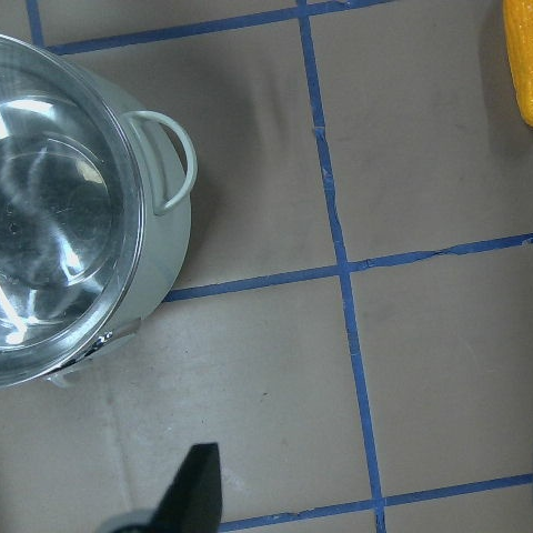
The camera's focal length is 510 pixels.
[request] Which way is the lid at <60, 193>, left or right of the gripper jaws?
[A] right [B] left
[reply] [B]
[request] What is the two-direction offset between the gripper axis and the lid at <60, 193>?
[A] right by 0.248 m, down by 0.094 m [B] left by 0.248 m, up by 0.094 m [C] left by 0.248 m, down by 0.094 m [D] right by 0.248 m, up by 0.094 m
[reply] [B]
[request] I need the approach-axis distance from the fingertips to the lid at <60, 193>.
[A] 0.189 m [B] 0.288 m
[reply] [B]
